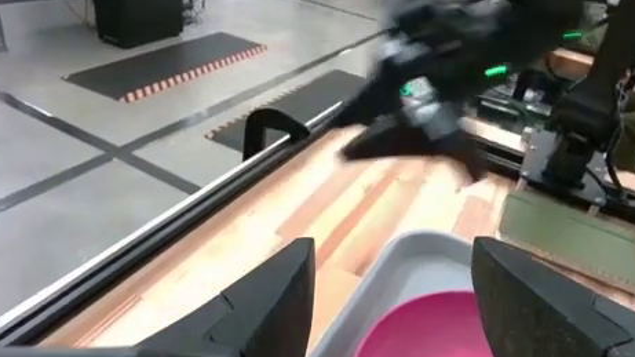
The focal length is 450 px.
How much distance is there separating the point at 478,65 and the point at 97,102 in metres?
2.65

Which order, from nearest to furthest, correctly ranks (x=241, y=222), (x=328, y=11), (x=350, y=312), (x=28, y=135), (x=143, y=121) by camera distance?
(x=350, y=312) < (x=241, y=222) < (x=28, y=135) < (x=143, y=121) < (x=328, y=11)

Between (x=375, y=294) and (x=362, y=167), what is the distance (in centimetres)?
25.9

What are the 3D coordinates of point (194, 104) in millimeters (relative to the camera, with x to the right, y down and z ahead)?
(-716, -439, 2712)

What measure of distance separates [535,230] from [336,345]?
1.122ft

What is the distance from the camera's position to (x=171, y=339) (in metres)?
0.06

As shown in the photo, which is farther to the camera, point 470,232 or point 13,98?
point 13,98

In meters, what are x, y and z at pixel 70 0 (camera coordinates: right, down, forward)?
(-2.103, -1.525, 4.015)

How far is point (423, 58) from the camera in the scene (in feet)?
1.12

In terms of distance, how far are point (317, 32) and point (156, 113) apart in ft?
7.30

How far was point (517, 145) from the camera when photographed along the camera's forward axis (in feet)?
2.46

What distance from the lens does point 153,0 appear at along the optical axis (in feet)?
10.90

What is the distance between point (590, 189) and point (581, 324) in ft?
2.24

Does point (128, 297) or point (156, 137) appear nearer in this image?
point (128, 297)

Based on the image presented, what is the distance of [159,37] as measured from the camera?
348.0 centimetres

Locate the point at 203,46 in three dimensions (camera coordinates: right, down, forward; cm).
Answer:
(-87.7, -102.5, 355.4)

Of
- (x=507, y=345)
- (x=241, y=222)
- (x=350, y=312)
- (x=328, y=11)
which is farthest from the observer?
(x=328, y=11)

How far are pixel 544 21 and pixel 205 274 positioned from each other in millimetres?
367

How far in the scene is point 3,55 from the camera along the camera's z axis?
2939 millimetres

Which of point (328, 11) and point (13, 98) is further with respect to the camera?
point (328, 11)

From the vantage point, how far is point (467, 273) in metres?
0.48

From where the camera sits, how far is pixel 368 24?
464.9 centimetres

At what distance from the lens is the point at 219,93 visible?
288.9cm
